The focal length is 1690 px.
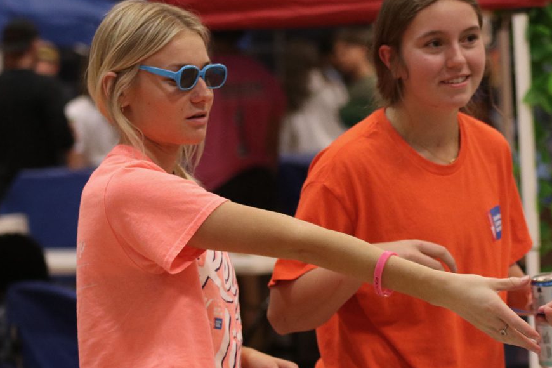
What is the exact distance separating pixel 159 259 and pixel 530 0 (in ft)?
12.4

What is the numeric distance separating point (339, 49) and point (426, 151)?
13.5m

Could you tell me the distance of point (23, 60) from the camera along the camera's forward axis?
45.9 ft

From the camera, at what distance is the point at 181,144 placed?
4004mm

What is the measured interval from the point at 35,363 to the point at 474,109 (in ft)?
9.85

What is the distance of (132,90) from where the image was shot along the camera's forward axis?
3.89 metres

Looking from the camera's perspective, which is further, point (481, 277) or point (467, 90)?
point (467, 90)

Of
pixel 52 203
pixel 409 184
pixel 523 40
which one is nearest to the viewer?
pixel 409 184

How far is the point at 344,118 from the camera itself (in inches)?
523

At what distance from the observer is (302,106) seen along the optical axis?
13281 mm

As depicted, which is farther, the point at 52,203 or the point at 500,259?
the point at 52,203

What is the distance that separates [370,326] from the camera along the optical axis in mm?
4511

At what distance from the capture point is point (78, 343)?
3762mm

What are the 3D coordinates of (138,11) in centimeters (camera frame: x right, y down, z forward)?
(-32, -41, 397)

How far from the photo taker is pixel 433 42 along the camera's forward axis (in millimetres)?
4507

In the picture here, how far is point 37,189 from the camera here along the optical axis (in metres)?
12.4

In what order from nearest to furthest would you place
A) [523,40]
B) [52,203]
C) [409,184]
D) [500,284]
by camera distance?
[500,284], [409,184], [523,40], [52,203]

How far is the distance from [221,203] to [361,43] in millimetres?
12712

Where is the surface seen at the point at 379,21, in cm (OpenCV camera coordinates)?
(29, -46, 477)

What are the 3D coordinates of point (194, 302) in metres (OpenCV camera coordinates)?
(-0.18, 0.26, 3.68)

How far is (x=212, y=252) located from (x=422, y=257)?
0.51 metres

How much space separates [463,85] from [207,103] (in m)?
0.84

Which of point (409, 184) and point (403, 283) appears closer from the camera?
point (403, 283)
